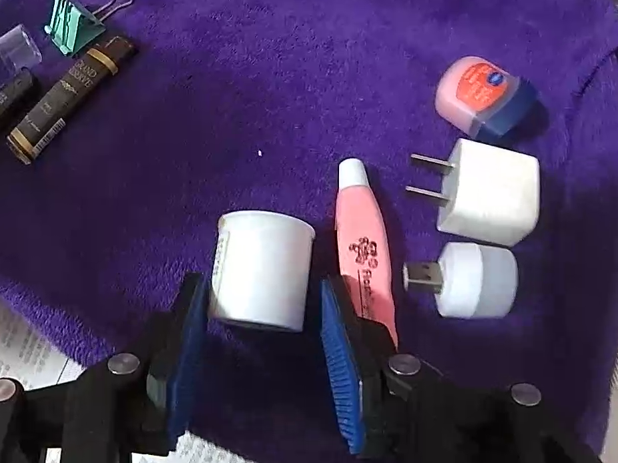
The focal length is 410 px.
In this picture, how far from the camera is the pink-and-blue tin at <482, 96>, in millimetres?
~134 millimetres

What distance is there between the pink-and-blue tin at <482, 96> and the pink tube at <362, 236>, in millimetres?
~70 millimetres

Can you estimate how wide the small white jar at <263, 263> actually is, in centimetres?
~2.7 centimetres

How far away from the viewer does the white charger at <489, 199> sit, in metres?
~0.110 metres

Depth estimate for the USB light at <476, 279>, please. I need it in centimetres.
~10.3 centimetres

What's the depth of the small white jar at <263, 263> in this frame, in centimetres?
~10.8 centimetres

